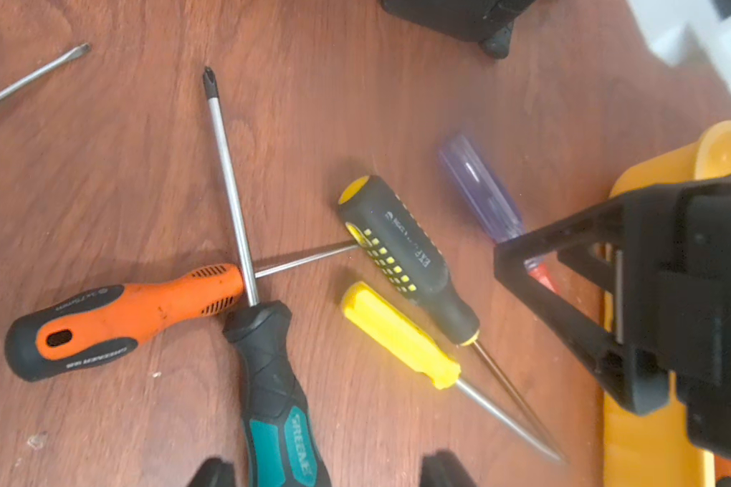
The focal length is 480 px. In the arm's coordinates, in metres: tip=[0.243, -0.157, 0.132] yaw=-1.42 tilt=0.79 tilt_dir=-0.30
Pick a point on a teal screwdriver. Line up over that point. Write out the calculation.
Teal screwdriver: pixel (276, 393)
Where the gripper would land: (216, 387)
Error right in the picture ≈ 0.019 m
Error up in the picture ≈ 0.000 m
Picture right, in the arm's axes = (cos(yaw), sin(yaw)) = (cos(-1.42), sin(-1.42)) = (0.150, -0.989)
Picture up, in the arm's axes = (-sin(yaw), cos(yaw)) = (0.989, 0.150)
Move = error right · picture right + error up · picture up = 0.019 · (0.150, -0.989) + 0.000 · (0.989, 0.150) = (0.003, -0.019) m
Goal = tip + move = (0.243, -0.157) + (0.003, -0.019) = (0.246, -0.176) m
Distance to move = √(0.003² + (-0.019)²) = 0.019 m
Lined up already (within 0.02 m)? 0.019 < 0.02, so yes
